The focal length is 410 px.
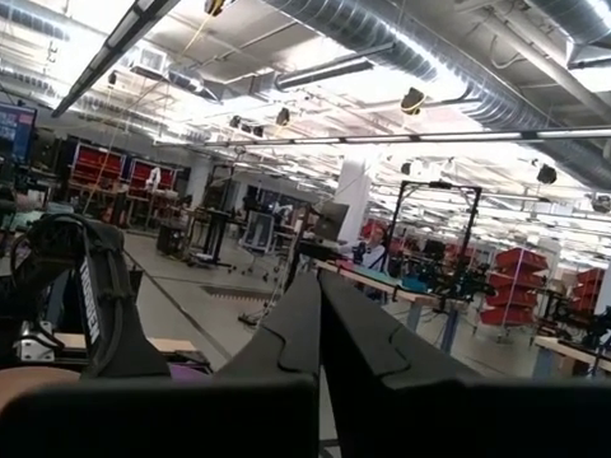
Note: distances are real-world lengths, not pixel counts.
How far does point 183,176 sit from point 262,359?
5528 millimetres

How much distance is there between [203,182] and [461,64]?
344.0 centimetres

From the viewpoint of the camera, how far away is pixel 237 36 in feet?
13.36

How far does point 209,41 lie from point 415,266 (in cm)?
310.9

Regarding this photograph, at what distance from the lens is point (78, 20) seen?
396.1cm

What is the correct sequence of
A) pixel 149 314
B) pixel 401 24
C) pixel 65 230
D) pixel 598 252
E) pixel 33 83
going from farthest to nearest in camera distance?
pixel 598 252
pixel 33 83
pixel 149 314
pixel 401 24
pixel 65 230

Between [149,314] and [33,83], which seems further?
[33,83]

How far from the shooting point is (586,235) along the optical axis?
17.771 feet

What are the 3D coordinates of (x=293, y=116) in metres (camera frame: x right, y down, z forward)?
(-0.171, -1.491, 5.456)

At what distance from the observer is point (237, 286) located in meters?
5.21

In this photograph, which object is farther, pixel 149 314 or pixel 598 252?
pixel 598 252

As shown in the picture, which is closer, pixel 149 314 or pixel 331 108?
pixel 149 314

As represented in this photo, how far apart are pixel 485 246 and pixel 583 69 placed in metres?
3.09

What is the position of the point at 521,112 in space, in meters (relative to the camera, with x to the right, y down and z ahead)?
(1.852, -1.006, 3.698)

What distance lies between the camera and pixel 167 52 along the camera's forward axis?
474.6cm

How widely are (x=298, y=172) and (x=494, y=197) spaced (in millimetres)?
2562

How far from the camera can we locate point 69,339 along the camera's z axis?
2.602ft

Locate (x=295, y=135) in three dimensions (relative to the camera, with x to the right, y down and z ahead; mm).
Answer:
(-140, -1261, 5563)

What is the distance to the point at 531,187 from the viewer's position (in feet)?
17.93

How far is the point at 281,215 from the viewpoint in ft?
18.16

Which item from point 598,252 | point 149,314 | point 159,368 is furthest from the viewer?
point 598,252

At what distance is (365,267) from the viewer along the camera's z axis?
3897 mm

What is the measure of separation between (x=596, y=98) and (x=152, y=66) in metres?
4.37
